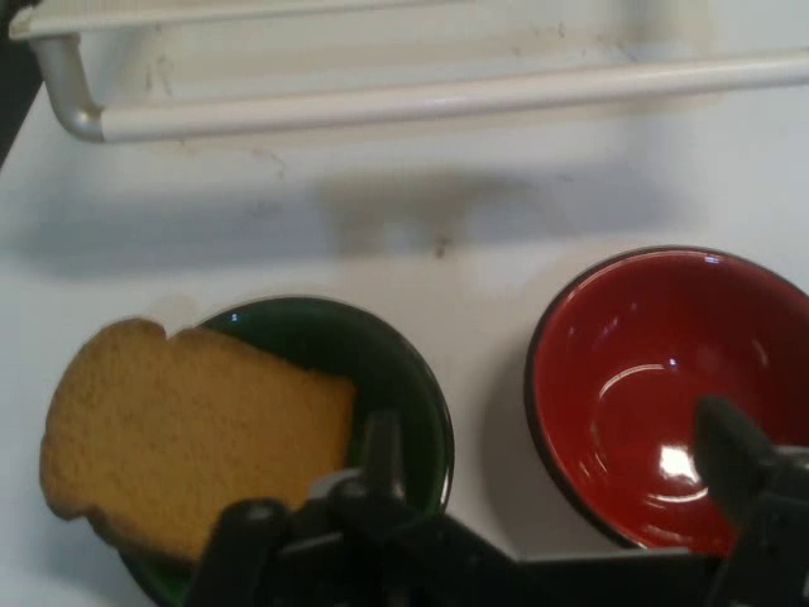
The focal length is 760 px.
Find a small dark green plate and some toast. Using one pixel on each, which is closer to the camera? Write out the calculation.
Small dark green plate: at (326, 335), depth: about 37.1 cm
Toast: at (167, 430), depth: about 31.8 cm
Compare the depths: 31.8 < 37.1
Closer to the camera: toast
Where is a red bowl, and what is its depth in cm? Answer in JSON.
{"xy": [659, 328], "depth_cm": 39.0}
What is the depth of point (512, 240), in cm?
45.6
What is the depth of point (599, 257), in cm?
44.8
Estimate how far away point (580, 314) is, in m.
0.37
